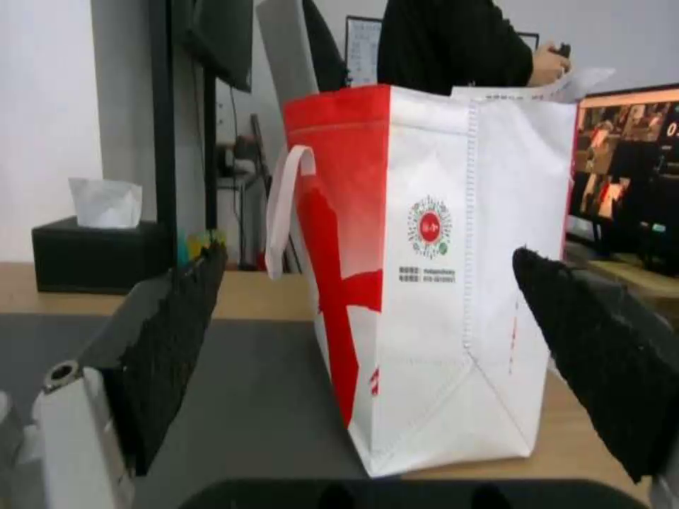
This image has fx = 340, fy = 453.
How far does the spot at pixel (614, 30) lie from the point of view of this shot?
289.9 centimetres.

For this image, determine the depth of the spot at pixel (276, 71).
183.2 centimetres.

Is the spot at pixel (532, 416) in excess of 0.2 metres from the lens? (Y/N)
Y.

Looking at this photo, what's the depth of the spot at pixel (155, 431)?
8.0 centimetres.

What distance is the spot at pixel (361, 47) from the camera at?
252.9 centimetres.

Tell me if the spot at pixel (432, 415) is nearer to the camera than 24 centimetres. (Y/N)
N.

